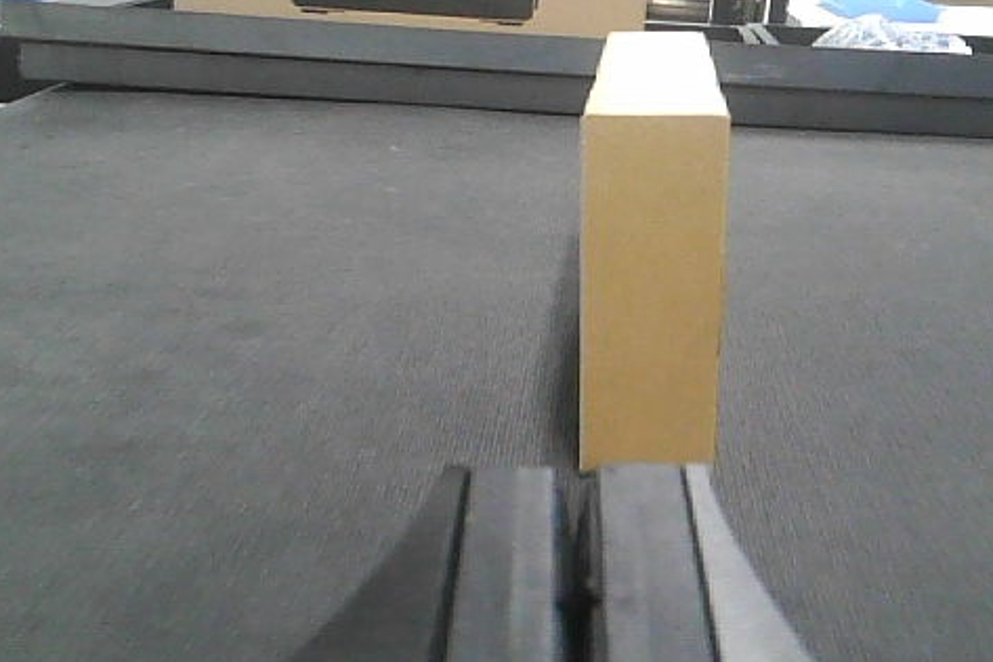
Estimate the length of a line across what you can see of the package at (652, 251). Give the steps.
Real size: about 5.5 cm
Edge pixels: (580, 251), (725, 251)
Size in the image = 725 - 580 = 145 px
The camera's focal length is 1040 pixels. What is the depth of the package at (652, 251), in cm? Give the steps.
Distance from the camera = focal length * real size / size in the image = 1040 * 5.5 / 145 = 39.4 cm
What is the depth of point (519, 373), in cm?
50.4
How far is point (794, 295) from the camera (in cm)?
62.8
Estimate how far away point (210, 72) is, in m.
1.043
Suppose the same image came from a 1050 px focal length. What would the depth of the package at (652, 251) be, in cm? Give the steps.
Distance from the camera = focal length * real size / size in the image = 1050 * 5.5 / 145 = 39.8 cm
